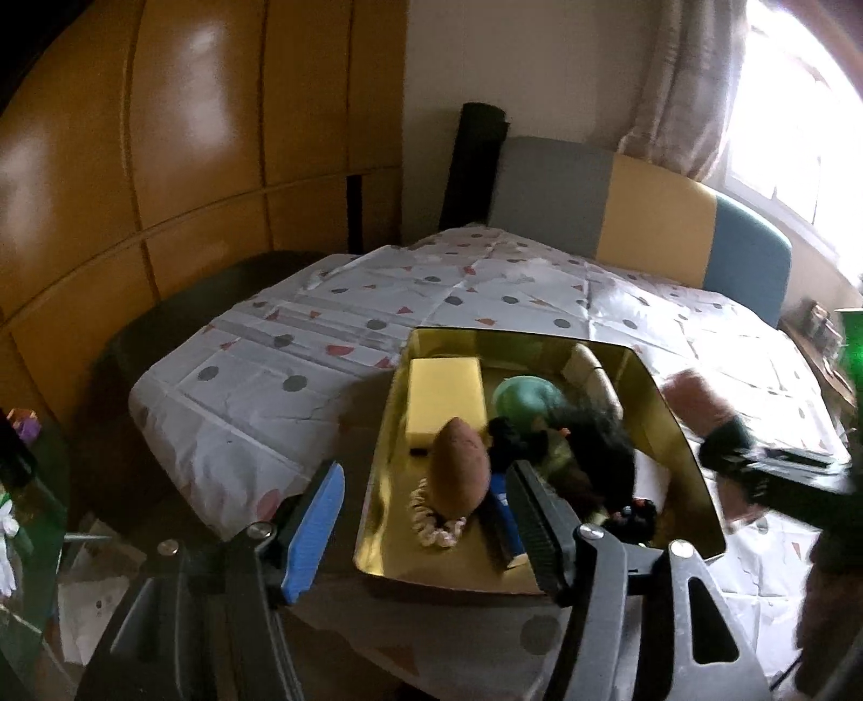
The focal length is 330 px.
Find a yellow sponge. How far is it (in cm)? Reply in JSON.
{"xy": [444, 397], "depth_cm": 29.9}
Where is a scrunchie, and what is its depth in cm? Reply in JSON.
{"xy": [431, 528], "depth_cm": 21.4}
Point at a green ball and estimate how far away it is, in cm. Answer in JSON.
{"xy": [525, 397], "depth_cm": 29.2}
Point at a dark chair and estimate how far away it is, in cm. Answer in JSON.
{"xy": [178, 317], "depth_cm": 49.0}
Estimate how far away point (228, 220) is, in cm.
67.6
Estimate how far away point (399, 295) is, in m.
0.534
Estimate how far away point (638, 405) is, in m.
0.320
